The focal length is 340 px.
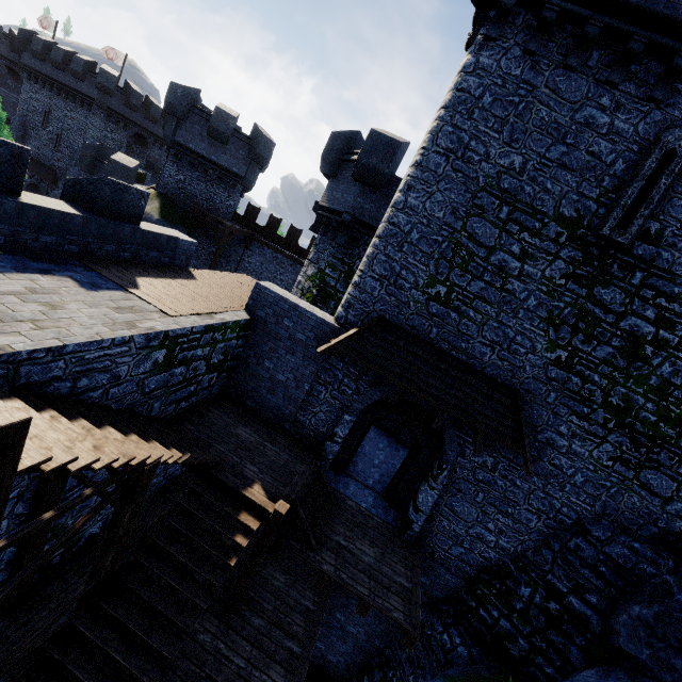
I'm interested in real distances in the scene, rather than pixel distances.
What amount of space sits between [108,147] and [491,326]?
28.3 meters

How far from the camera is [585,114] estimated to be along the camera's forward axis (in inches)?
319

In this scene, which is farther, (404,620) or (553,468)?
(553,468)

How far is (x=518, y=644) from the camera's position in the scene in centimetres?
911

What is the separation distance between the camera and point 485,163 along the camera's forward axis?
28.7 feet

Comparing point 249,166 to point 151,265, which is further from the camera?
point 249,166

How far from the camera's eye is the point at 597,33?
7.59m

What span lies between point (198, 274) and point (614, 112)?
41.0 ft

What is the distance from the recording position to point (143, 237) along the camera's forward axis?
972 cm

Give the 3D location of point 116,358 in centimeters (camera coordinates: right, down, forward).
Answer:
(-403, 32, 612)

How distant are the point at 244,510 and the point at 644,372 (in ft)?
33.6

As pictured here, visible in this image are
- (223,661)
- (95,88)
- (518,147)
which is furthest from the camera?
(95,88)

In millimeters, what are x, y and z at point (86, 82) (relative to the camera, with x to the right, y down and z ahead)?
(-23873, -24274, 32031)

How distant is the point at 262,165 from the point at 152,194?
7.73m

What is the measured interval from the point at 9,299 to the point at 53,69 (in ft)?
142

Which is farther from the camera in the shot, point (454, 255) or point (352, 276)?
point (352, 276)

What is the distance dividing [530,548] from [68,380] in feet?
39.2

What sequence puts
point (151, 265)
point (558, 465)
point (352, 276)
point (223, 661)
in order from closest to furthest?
1. point (223, 661)
2. point (558, 465)
3. point (151, 265)
4. point (352, 276)

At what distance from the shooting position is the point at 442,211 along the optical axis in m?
9.14

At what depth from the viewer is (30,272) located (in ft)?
21.6

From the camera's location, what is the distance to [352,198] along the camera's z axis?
14.1m

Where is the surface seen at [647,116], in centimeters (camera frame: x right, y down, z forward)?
(704, -515, 784)

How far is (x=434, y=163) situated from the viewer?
9031 millimetres
